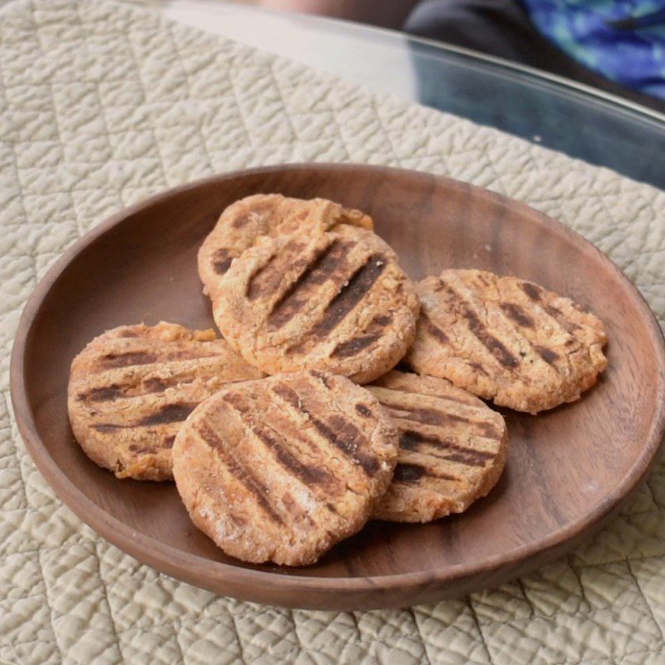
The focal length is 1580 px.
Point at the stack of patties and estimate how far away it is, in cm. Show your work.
Position in the image: (310, 390)
Edge pixels: (73, 419), (605, 340)
Span in the image = sqrt((605 - 73)^2 + (419 - 340)^2) = 538 px
Real span: about 18.5 cm
Distance from the camera = focal length * real span / span in the image = 1580 * 18.5 / 538 = 54.3 cm
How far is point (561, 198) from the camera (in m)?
0.69
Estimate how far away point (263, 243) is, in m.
0.59
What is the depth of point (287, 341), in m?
0.55
